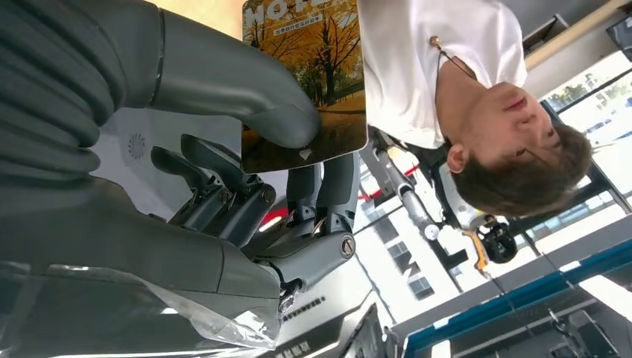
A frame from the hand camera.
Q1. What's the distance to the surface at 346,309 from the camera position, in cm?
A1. 559.2 centimetres.

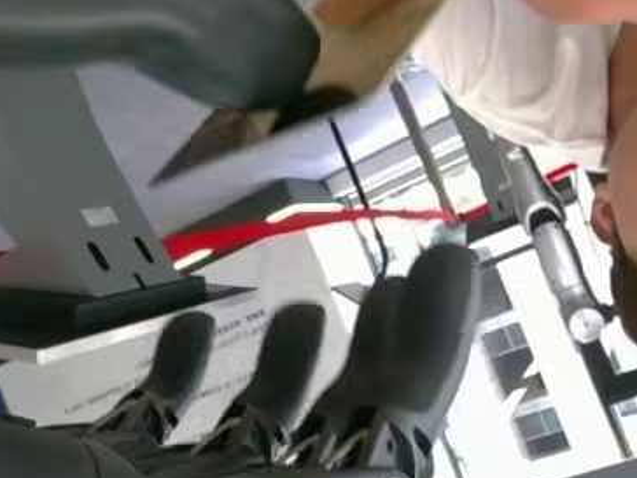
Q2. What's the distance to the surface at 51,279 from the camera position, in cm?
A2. 102.3 centimetres.

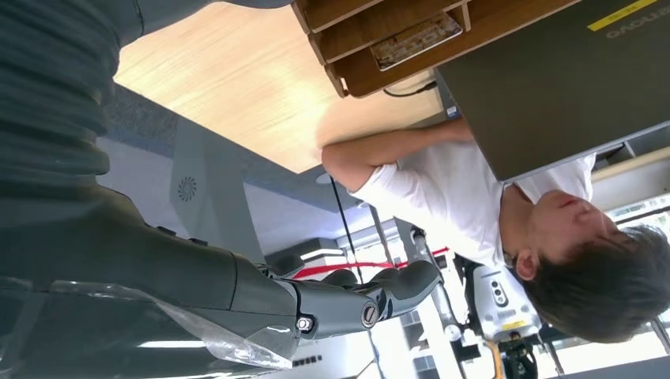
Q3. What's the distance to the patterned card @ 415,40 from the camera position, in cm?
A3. 22.4 centimetres.

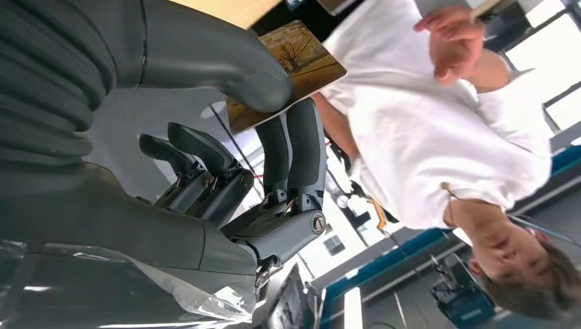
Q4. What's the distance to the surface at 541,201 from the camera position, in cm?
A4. 342.7 centimetres.

